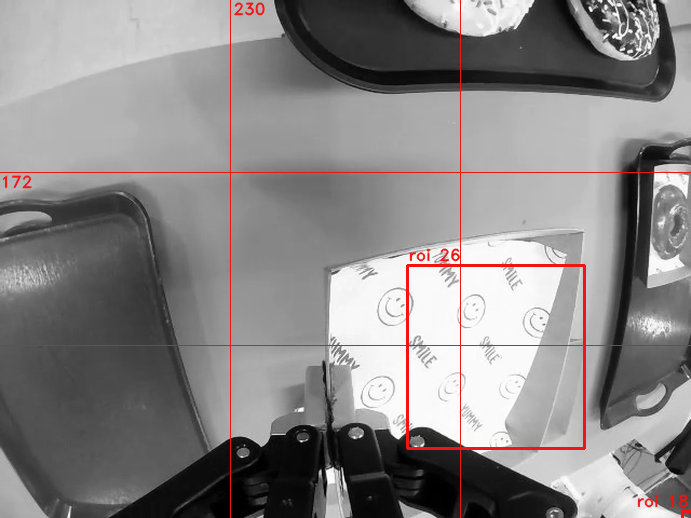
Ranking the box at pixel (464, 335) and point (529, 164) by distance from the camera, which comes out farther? point (529, 164)
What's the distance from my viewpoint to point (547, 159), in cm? 34.2 cm
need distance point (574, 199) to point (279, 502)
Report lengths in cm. 40.4 cm
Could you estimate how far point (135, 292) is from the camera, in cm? 30.4 cm
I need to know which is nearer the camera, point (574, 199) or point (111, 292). point (111, 292)
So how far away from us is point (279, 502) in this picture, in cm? 7.9 cm
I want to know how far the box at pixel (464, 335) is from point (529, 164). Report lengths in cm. 23.0 cm
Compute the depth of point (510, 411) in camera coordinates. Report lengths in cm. 22.3 cm
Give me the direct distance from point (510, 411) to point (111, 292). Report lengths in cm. 32.4 cm
